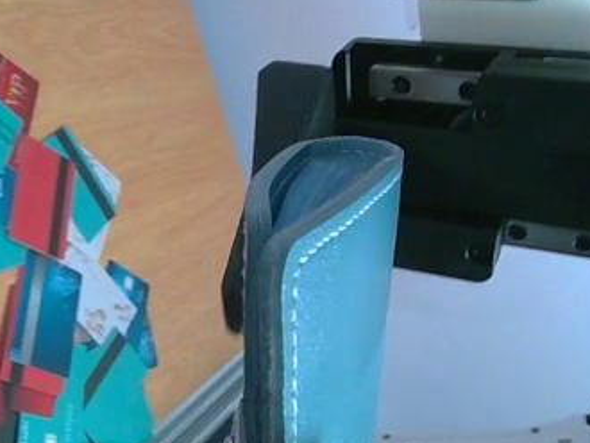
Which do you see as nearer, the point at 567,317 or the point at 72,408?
the point at 72,408

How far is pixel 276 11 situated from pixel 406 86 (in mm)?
619

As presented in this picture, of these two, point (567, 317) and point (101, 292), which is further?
point (567, 317)

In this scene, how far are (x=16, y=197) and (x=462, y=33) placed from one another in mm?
394

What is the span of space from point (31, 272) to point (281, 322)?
461mm

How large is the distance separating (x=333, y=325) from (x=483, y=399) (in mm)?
786

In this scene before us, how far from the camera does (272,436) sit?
0.09m

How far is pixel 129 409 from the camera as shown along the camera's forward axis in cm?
56.0

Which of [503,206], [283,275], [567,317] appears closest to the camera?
[283,275]

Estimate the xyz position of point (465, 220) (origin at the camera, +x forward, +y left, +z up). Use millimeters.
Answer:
(207, -50, 0)

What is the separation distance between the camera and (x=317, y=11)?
773 mm

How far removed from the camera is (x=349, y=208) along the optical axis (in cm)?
9.8

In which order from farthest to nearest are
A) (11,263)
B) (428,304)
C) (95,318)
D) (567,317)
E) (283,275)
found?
(428,304)
(567,317)
(95,318)
(11,263)
(283,275)

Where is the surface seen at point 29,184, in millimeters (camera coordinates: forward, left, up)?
(518, 198, 27)

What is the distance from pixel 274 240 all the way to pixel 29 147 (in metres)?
0.49

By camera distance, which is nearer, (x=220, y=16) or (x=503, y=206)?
(x=503, y=206)

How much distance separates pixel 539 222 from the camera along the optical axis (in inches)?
7.94

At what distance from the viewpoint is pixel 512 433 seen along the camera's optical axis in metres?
0.49

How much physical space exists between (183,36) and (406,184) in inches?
23.59

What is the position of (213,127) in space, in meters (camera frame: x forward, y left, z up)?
(0.772, 0.090, 0.103)

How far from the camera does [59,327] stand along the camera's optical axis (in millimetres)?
514

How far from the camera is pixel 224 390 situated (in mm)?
689

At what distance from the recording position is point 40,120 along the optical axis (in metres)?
0.55
